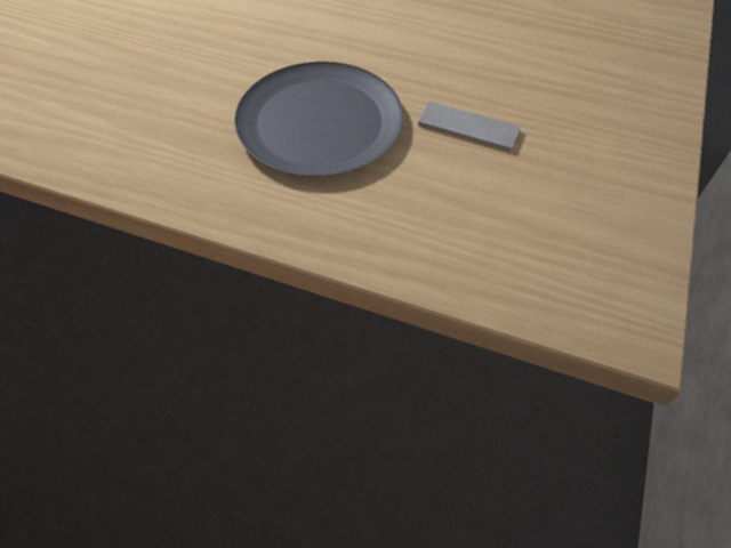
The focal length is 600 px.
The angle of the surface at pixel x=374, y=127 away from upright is 90°.
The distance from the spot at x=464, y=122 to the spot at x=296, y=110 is 16.6 cm.
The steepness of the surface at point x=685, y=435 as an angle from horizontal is 90°.
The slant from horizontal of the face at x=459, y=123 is 0°.
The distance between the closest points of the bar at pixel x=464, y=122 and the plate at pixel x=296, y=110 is 1.6 cm.
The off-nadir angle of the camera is 34°.
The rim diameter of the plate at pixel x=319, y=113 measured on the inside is 16.1 cm.
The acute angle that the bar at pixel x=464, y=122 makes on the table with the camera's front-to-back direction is 67°.
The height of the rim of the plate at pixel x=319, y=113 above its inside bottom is 0.9 cm.
